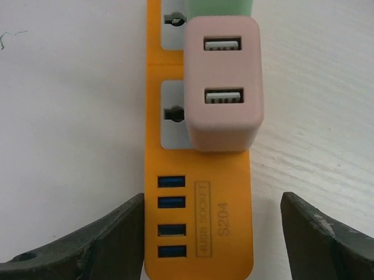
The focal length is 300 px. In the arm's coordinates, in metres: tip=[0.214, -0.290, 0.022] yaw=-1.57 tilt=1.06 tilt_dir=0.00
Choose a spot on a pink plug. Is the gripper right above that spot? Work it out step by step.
Pink plug: at (223, 82)
Where the gripper would land: (216, 198)
Error right in the image ≈ 0.004 m
Error up in the image ≈ 0.037 m
Image right, in the arm's axes = (cos(yaw), sin(yaw)) = (cos(-1.57), sin(-1.57)) = (0.001, -1.000)
Image up, in the arm's axes = (-sin(yaw), cos(yaw)) = (1.000, 0.001)
Move = error right · image right + error up · image up = 0.004 · (0.001, -1.000) + 0.037 · (1.000, 0.001) = (0.037, -0.004) m
Target = tip + move = (0.214, -0.290) + (0.037, -0.004) = (0.251, -0.294) m
Length of the move = √(0.037² + (-0.004)²) = 0.037 m
Lined up (within 0.02 m)? 0.037 ≥ 0.02, so no
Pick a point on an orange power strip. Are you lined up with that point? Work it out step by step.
Orange power strip: at (199, 230)
Where the gripper would land: (216, 198)
Error right in the image ≈ -0.007 m
Error up in the image ≈ -0.015 m
Image right, in the arm's axes = (cos(yaw), sin(yaw)) = (cos(-1.57), sin(-1.57)) = (0.001, -1.000)
Image up, in the arm's axes = (-sin(yaw), cos(yaw)) = (1.000, 0.001)
Move = error right · image right + error up · image up = -0.007 · (0.001, -1.000) + (-0.015) · (1.000, 0.001) = (-0.015, 0.007) m
Target = tip + move = (0.214, -0.290) + (-0.015, 0.007) = (0.199, -0.283) m
Length of the move = √((-0.015)² + 0.007²) = 0.017 m
Lined up (within 0.02 m)? 0.017 < 0.02, so yes
